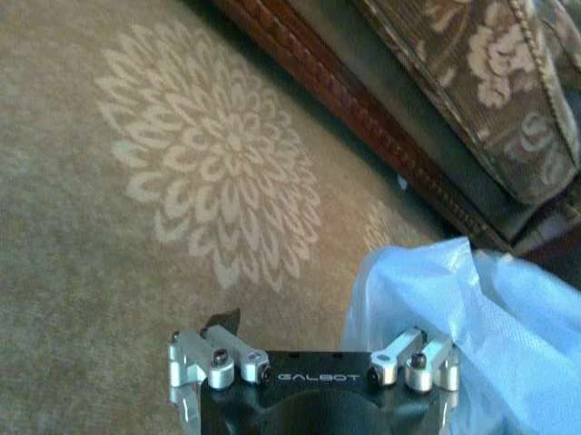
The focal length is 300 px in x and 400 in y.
Prompt: How far away from the viewer does the spot at pixel (366, 43) sit (centimetres)? A rough figure will do. Write numbers in words.
Response: Sixty-three centimetres

Prompt: which of the spot at pixel (60, 387) and the spot at pixel (233, 155) does the camera see from farther away
Response: The spot at pixel (233, 155)

Prompt: Which one's nearer, the spot at pixel (543, 128) or the spot at pixel (93, 413)?
Response: The spot at pixel (93, 413)

Prompt: Report the depth value at the spot at pixel (86, 211). [centimetres] A rough figure will do. Write numbers in words.
Response: Thirty-four centimetres

Prompt: Compute the depth of the spot at pixel (102, 347) in camera coordinates. [centimetres] A rough figure will do. Write numbers in words.
Response: Thirty centimetres

